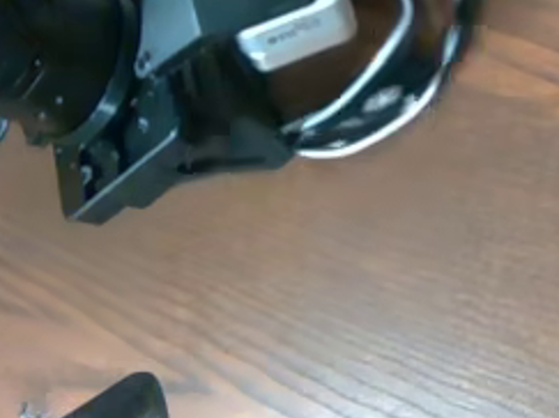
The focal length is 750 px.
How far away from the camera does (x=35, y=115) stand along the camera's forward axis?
0.276 metres

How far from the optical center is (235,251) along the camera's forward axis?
0.398m

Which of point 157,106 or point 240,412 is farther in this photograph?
point 240,412

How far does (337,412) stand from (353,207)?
0.098 meters

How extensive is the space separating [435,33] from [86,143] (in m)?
0.173

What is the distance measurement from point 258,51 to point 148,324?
17.9 cm

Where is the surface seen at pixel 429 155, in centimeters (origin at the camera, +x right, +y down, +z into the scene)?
(7.3, -2.6, 35.9)

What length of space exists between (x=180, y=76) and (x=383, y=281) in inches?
5.49

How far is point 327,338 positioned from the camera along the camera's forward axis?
1.199 feet

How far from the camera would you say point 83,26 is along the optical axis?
0.880ft

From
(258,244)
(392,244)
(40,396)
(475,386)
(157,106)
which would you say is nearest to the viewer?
(157,106)

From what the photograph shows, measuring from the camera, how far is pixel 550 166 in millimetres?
330

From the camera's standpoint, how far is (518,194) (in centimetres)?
33.4

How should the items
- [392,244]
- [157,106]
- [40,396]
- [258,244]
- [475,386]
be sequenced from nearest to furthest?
[157,106]
[475,386]
[392,244]
[258,244]
[40,396]

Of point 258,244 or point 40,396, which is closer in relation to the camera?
point 258,244

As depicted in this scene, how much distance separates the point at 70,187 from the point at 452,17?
7.53 inches

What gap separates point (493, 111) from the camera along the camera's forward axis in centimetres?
34.7

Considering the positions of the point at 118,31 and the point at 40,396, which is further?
the point at 40,396

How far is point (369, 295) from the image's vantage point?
1.180 feet

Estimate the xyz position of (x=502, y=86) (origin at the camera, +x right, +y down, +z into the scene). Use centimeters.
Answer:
(10.8, -6.0, 34.8)

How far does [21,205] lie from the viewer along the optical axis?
46.8cm

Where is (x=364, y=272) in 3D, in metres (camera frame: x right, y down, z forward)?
(0.042, 0.030, 0.363)

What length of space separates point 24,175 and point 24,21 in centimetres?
23.1
